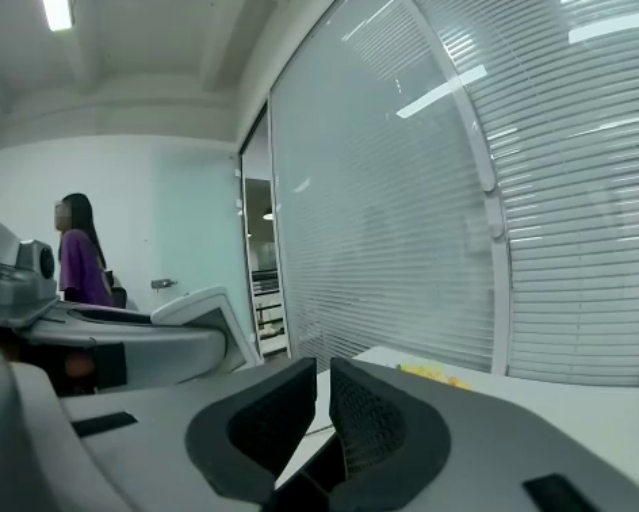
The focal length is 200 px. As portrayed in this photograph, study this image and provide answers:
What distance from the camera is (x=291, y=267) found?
1135 millimetres

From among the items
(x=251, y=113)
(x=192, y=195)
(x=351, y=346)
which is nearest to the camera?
(x=351, y=346)

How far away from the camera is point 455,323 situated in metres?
0.44

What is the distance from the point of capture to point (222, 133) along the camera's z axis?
1974mm

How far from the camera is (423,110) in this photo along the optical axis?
45.4 centimetres

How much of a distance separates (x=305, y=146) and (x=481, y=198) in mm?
810

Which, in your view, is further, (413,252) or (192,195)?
(192,195)

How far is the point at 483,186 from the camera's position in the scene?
1.158 ft

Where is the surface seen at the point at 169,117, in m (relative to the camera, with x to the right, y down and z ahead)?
(-1.601, -1.496, 1.667)

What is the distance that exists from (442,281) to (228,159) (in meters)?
2.25

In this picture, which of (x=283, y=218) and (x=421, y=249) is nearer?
(x=421, y=249)

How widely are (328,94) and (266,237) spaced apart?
1.58m

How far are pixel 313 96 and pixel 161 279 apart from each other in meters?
1.86

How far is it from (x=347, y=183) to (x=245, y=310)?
175.5cm

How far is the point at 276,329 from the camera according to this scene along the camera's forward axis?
226.5cm

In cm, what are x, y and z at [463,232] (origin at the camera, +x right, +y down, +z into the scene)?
(33.8, -5.8, 41.9)

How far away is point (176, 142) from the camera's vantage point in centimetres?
167.8

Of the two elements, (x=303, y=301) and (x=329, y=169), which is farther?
(x=303, y=301)

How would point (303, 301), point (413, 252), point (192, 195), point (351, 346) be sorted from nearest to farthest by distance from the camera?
point (413, 252), point (351, 346), point (303, 301), point (192, 195)

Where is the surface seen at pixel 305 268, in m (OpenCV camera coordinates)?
(-0.071, 0.064, 1.014)

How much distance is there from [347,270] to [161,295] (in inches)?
69.39

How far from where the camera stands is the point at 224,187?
6.366 ft

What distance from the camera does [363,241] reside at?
689 mm
